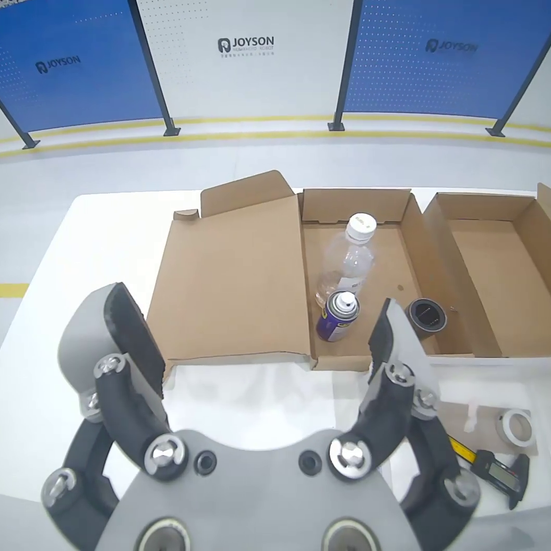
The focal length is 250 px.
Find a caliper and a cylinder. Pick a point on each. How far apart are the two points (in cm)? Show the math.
Caliper: at (494, 465), depth ≈ 28.7 cm
Cylinder: at (427, 315), depth ≈ 34.9 cm
Offset in the image plane ≈ 19.8 cm
Depth offset = 34.9 - 28.7 = 6.2 cm
Distance = √(offset in the image plane² + depth offset²) = √(19.8² + 6.2²) = 20.7 cm
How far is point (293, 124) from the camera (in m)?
2.177
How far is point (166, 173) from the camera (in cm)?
193.4
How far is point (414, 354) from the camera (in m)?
0.091
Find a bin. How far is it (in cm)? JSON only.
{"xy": [502, 375], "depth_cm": 35.5}
